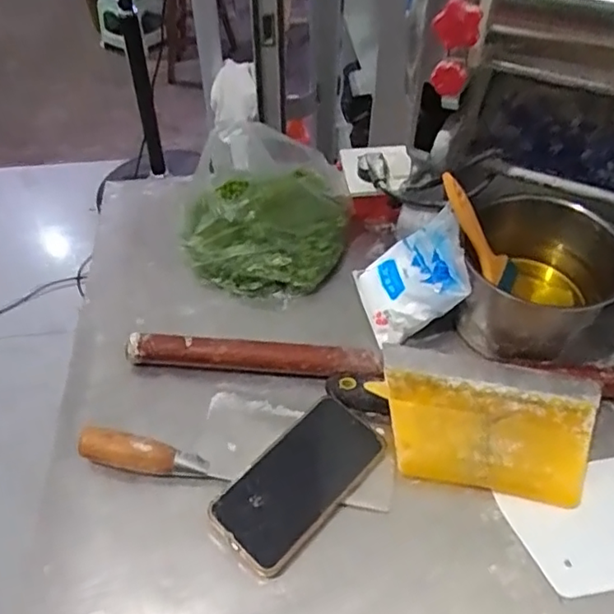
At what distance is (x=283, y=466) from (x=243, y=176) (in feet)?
1.200

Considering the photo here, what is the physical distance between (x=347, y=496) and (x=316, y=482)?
0.096 ft

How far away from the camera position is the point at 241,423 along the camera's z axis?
0.557 meters

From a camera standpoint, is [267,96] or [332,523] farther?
[267,96]

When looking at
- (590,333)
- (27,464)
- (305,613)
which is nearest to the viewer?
(305,613)

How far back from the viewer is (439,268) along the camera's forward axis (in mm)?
620

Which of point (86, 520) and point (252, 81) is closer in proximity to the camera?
point (86, 520)

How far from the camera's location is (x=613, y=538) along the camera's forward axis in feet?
1.662

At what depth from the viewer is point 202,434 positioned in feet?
1.815

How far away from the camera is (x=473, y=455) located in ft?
1.764

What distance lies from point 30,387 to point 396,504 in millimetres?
1326

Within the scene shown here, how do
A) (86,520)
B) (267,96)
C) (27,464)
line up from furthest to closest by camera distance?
(27,464)
(267,96)
(86,520)

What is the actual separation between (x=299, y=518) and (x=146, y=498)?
0.451ft

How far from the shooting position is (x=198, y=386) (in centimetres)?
60.0

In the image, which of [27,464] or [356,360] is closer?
[356,360]

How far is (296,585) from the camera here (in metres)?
0.477

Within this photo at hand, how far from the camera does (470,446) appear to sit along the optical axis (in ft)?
1.775

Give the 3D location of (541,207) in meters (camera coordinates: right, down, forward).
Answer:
(0.242, -0.103, 0.627)

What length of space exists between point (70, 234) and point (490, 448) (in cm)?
179.3

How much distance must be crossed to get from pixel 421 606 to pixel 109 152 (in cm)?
192.5

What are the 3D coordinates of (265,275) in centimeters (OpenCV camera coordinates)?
(-4.7, -3.5, 65.9)

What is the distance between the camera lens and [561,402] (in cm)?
56.3

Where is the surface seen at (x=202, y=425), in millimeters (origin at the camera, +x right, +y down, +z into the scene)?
(-100, 112, 562)
